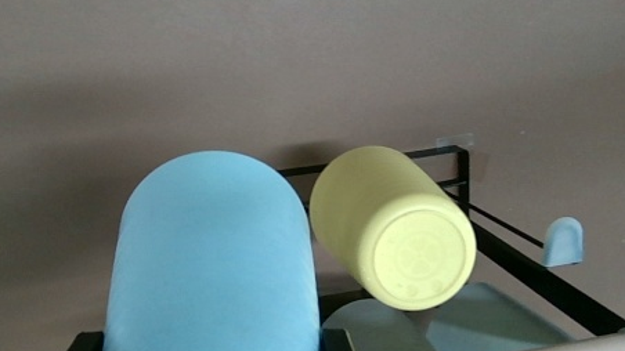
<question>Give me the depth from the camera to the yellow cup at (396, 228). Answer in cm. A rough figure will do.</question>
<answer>25 cm</answer>
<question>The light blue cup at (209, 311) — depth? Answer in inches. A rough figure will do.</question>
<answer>5 in</answer>
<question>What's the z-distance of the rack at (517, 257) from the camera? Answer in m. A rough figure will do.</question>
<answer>0.32 m</answer>
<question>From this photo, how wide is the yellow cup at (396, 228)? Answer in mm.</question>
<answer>62 mm</answer>
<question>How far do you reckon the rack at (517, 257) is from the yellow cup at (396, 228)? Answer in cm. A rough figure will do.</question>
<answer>12 cm</answer>
